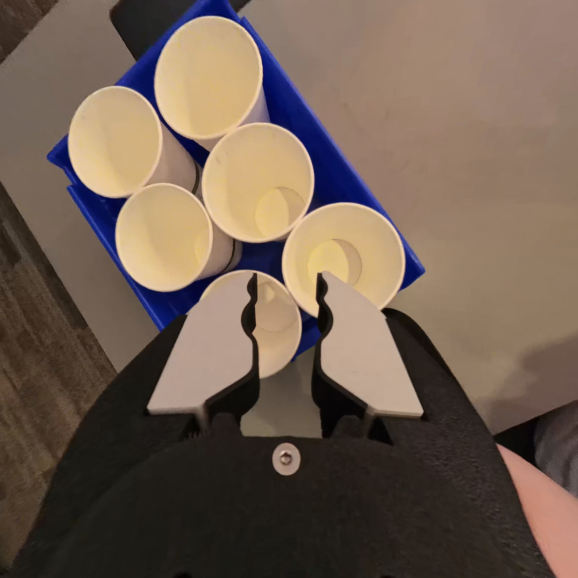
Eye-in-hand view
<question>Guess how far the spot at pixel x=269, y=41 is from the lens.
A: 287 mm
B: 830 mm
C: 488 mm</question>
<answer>A: 287 mm</answer>
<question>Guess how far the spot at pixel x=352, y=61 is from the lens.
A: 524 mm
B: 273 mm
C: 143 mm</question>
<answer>B: 273 mm</answer>
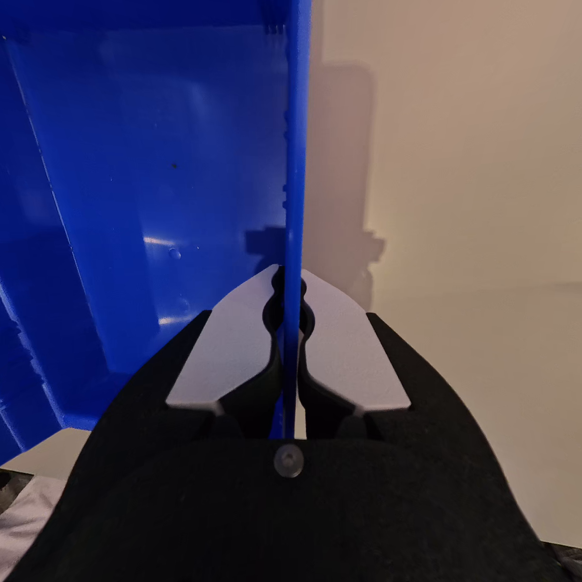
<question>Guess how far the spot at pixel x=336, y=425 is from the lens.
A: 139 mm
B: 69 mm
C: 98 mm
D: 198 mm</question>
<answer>B: 69 mm</answer>
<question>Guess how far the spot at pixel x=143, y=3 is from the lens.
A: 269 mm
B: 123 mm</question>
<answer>B: 123 mm</answer>
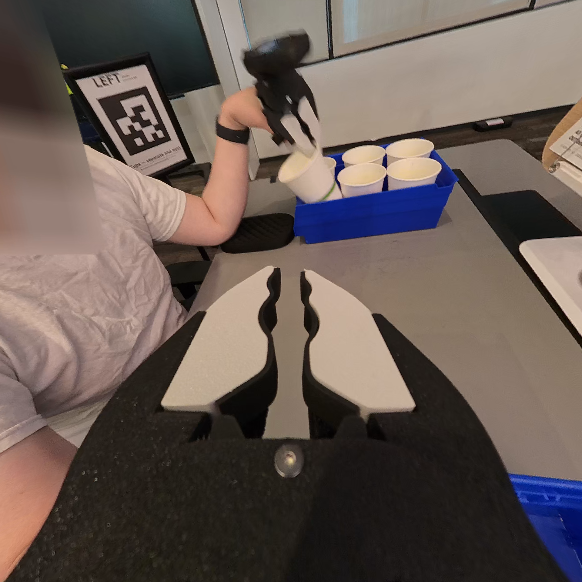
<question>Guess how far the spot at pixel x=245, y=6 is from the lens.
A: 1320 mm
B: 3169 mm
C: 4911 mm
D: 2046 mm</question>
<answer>D: 2046 mm</answer>
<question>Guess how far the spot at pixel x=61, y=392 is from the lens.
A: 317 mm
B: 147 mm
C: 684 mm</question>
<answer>A: 317 mm</answer>
